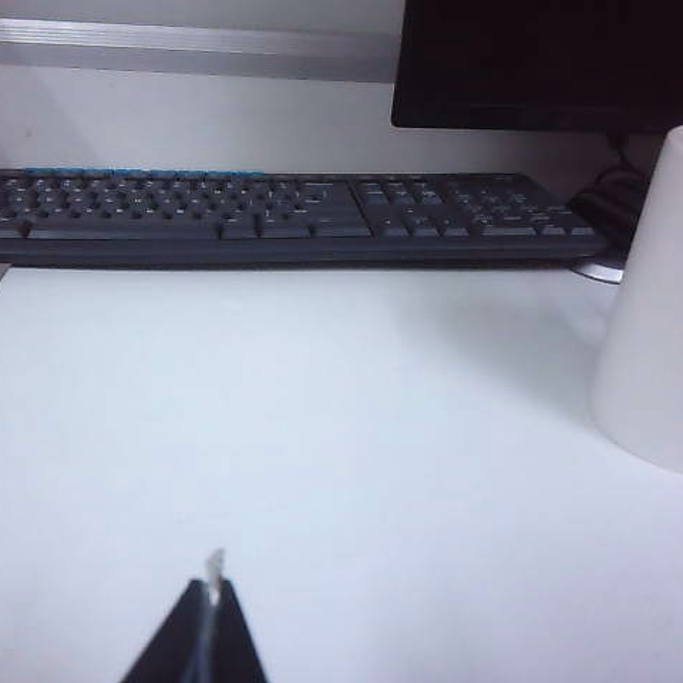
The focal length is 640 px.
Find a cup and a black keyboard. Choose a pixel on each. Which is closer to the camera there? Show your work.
Cup: at (666, 305), depth ~ 24.5 cm
Black keyboard: at (238, 216), depth ~ 41.9 cm
Compare the depths: 24.5 < 41.9
Closer: cup
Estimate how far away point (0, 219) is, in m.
0.40
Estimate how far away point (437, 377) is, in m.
0.32
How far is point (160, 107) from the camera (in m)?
0.57
